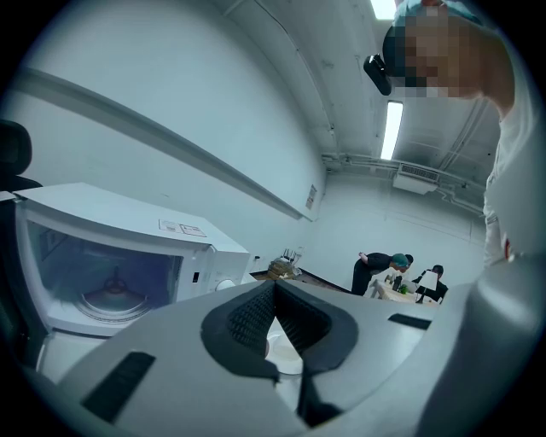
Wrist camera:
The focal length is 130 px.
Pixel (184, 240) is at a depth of 185mm.
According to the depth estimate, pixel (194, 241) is 199mm from the camera.
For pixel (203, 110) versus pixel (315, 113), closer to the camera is pixel (203, 110).
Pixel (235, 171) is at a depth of 1317mm.
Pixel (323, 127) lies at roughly 1956mm from the camera.
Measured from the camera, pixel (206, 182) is 1197mm away.
